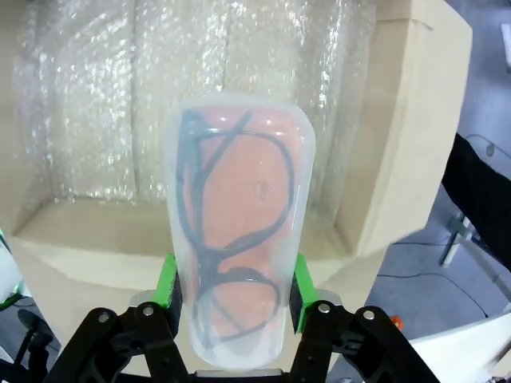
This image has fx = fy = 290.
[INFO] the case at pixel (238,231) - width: 5.8 cm
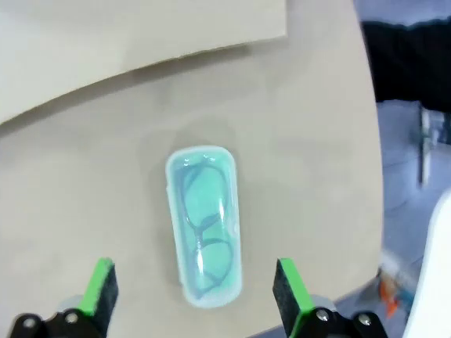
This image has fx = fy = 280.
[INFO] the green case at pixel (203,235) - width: 6.2 cm
